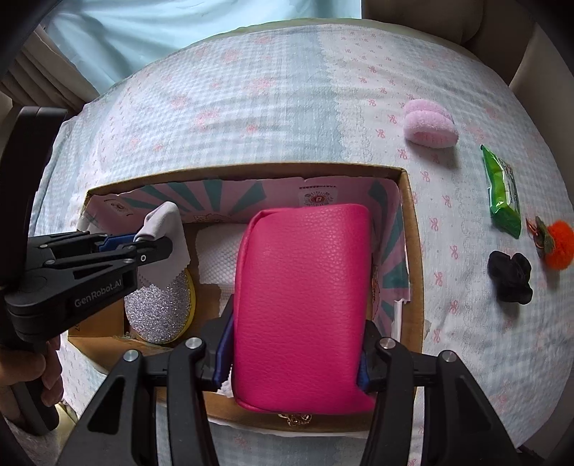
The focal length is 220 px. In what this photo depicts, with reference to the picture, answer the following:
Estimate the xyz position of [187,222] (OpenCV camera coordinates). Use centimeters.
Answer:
(-11.5, -2.6, 23.5)

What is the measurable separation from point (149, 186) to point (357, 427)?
0.236m

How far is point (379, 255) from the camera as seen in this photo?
6.95 inches

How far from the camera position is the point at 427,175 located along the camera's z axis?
21.8 centimetres

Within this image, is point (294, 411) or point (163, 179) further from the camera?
point (163, 179)

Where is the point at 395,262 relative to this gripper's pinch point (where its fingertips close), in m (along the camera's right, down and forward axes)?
(0.072, -0.025, 0.007)

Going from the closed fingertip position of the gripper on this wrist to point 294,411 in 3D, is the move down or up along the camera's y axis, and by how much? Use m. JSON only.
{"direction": "down", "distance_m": 0.030}

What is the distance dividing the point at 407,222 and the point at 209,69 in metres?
0.476

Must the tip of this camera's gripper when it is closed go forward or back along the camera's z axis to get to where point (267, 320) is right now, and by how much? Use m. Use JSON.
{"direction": "back", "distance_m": 0.047}

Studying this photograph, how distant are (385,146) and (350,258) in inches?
8.70

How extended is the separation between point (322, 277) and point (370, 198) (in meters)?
0.102

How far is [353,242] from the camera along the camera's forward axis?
3.44 inches

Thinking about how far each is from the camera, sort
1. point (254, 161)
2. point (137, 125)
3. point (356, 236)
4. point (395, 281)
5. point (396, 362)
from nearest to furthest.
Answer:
point (396, 362) < point (356, 236) < point (395, 281) < point (254, 161) < point (137, 125)

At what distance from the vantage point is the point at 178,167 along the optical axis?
0.274 meters

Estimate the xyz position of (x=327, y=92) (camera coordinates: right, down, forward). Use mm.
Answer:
(58, -227, 265)

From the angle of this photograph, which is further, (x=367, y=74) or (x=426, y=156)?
(x=367, y=74)

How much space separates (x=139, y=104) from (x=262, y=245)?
1.775ft

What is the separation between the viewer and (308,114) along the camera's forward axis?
26.1cm

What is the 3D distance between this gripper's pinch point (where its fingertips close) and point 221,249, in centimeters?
11.6

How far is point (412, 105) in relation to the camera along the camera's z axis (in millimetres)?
201

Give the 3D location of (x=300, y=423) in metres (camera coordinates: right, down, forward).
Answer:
(0.007, 0.104, 0.097)

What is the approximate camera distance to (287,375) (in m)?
0.073

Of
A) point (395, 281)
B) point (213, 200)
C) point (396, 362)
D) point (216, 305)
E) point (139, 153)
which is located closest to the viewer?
point (396, 362)

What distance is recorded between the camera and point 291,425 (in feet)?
0.320

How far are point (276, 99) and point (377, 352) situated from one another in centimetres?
33.2

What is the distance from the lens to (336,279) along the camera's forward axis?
3.23 inches
